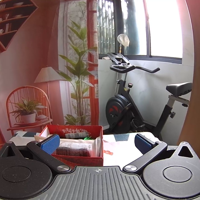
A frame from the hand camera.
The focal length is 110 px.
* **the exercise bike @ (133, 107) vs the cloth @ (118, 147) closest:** The cloth.
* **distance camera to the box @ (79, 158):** 37.1 cm.
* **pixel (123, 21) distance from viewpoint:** 157.3 cm.
